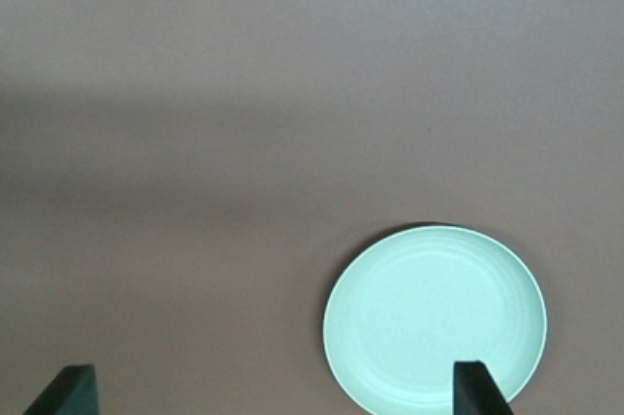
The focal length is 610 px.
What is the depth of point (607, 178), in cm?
59.5
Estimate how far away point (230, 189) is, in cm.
60.9
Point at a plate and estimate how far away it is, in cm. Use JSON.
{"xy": [439, 295], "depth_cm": 62.1}
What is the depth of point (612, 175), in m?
0.595
